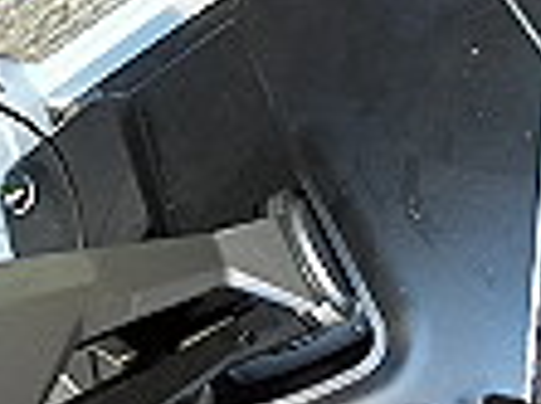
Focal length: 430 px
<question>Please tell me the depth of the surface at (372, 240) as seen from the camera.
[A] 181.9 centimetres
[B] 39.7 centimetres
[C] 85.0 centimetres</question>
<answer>[B] 39.7 centimetres</answer>
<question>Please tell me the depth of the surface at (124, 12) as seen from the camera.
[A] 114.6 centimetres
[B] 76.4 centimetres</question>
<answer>[B] 76.4 centimetres</answer>
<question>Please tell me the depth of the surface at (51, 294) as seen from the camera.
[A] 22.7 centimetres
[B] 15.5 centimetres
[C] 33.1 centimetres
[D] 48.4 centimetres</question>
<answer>[B] 15.5 centimetres</answer>
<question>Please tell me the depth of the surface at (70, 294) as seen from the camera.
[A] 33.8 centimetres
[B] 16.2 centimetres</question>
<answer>[B] 16.2 centimetres</answer>
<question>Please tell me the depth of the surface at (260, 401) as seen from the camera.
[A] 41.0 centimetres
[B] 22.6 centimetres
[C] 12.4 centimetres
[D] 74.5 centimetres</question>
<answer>[A] 41.0 centimetres</answer>
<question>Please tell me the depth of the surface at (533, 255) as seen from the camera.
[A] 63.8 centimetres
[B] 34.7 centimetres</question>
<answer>[B] 34.7 centimetres</answer>
